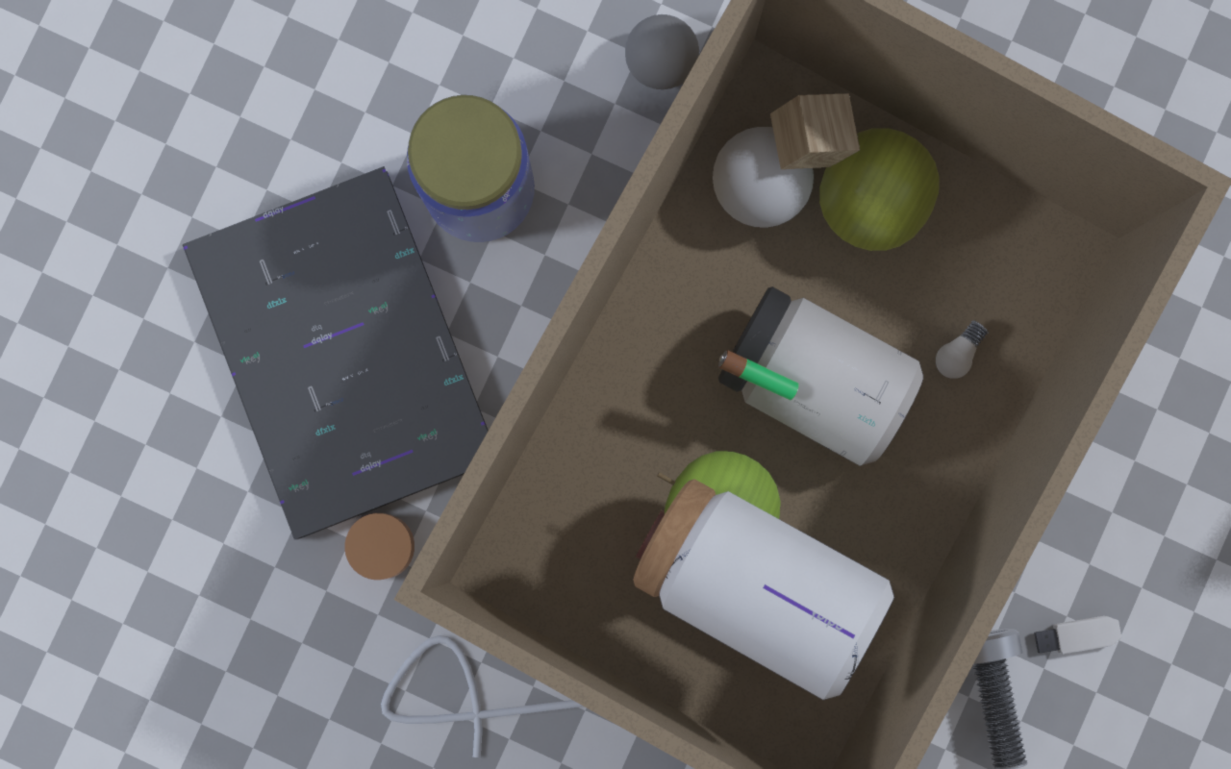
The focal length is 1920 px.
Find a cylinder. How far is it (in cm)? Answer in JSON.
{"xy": [379, 546], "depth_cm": 108.0}
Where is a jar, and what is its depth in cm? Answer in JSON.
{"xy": [830, 376], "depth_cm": 103.8}
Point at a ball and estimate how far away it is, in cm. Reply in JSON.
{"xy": [759, 181], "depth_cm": 105.7}
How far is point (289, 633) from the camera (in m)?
1.10
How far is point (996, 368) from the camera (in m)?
1.10
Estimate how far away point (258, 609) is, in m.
1.10
